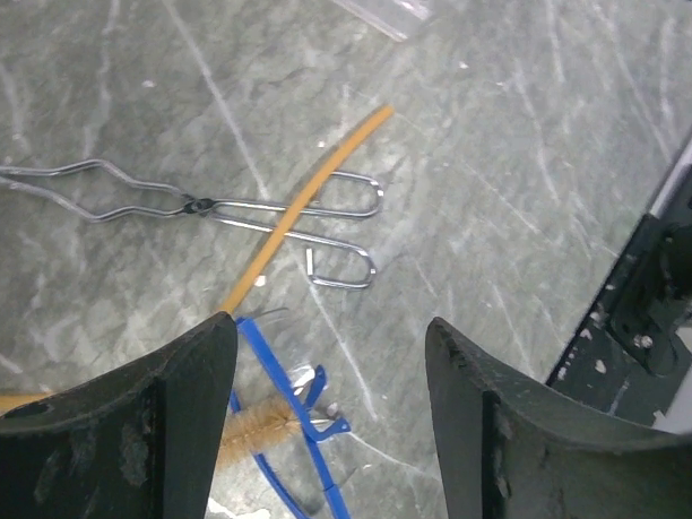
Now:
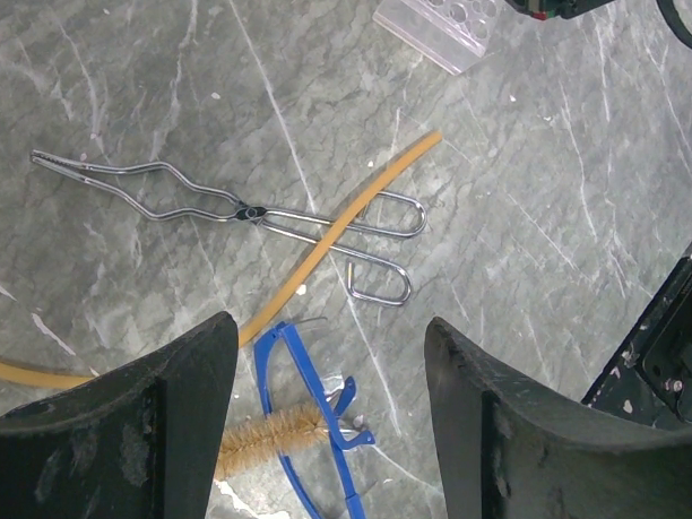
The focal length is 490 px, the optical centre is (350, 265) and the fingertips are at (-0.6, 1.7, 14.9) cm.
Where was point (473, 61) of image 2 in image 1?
[419, 26]
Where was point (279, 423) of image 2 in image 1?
[249, 421]
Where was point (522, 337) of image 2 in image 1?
[492, 308]
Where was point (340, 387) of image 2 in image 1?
[310, 377]
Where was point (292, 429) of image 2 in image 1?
[262, 425]
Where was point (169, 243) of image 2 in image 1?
[113, 245]
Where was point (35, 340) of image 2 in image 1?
out of view
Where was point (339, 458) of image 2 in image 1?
[314, 450]
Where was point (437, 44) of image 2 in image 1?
[380, 10]
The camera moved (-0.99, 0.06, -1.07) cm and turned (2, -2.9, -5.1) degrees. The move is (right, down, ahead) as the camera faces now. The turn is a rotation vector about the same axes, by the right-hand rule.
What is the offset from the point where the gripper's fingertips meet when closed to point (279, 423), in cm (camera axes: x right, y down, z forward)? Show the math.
Match in image 1: (249, 421)
Lens distortion: small
With the camera's turn undone = (249, 421) rotated by (-2, 2.9, 5.1) degrees = (259, 430)
Disparity in x = 259 - 279 = -20 px
Pixels from centre = 259 - 350 = -91 px
Depth = (focal length * move right - pixels from centre * move ahead) / disparity = (490 * (-0.99) - (-91) * (-1.07)) / (-20) = (-485.1 - 97.37) / (-20) = -582.47 / (-20) = 29.1 cm
Right of the camera = (x - centre x) * depth / focal length = (279 - 350) * 29.1 / 490 = -4.2 cm
Down from the camera = (y - centre y) * depth / focal length = (423 - 265) * 29.1 / 490 = 9.4 cm
From the fingertips = (right, down, depth) - fingertips = (-4.2, 9.4, 29.1) - (-0.6, 1.7, 14.9) = (-3.6, 7.7, 14.2) cm
Would the fingertips close on that exact spot? no
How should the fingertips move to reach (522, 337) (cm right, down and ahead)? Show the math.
Match in image 1: (492, 308)
Lens distortion: small
With the camera's turn undone = (492, 308) rotated by (-2, 2.9, 5.1) degrees = (515, 340)
Disparity in x = 515 - 522 = -7 px, too small to triangulate
Depth by eye ~ 36.9 cm
Right of the camera ~ 13.1 cm
Down from the camera ~ 5.5 cm
From the fingertips = (right, down, depth) - fingertips = (13.1, 5.5, 36.9) - (-0.6, 1.7, 14.9) = (13.7, 3.8, 22.0) cm
Would the fingertips close on that exact spot? no
